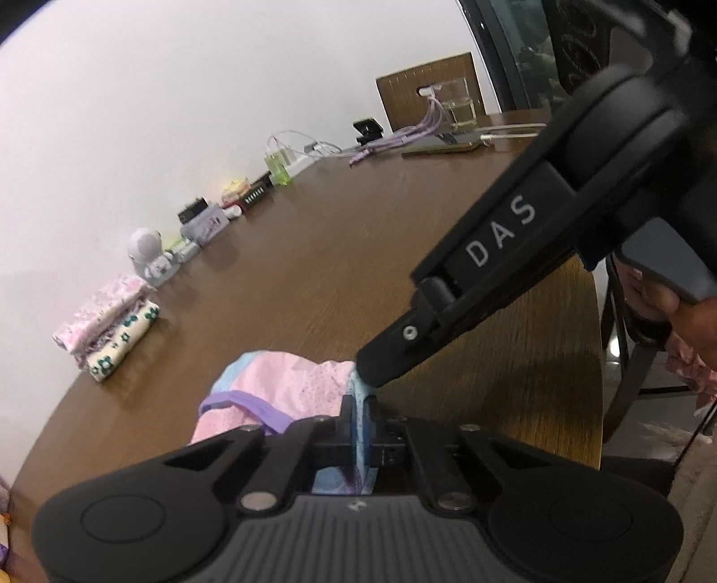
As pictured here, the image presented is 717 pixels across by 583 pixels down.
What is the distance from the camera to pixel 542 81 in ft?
3.943

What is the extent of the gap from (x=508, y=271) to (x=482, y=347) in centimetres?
12.4

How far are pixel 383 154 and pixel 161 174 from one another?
1.765ft

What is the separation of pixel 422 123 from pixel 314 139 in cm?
53.9

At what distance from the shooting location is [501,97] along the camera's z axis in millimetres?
1103

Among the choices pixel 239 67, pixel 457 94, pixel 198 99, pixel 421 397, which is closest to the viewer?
pixel 421 397

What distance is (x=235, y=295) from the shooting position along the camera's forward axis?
38.0 centimetres

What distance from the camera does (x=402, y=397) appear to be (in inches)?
6.98

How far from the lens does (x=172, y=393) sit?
11.16 inches

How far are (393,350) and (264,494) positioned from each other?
2.66 inches

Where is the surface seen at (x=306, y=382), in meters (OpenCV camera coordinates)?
(-0.030, 0.033, 0.187)

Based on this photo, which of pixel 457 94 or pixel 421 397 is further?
pixel 457 94

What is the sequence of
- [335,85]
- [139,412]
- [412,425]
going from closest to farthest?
[412,425]
[139,412]
[335,85]

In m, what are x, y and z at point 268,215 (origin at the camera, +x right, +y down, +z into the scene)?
(-0.176, -0.212, 0.609)

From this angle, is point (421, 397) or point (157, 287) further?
point (157, 287)

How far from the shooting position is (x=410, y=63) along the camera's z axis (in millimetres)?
1106

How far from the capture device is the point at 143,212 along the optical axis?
2.079 ft

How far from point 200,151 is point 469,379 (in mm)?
886

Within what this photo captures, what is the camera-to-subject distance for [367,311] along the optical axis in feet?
0.816

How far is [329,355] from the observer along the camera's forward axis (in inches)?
9.02

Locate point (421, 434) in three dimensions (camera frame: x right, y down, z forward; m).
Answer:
(0.019, 0.033, 0.095)

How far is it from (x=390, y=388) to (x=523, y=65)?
170.9 cm

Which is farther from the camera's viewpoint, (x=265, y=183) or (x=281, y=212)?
(x=265, y=183)
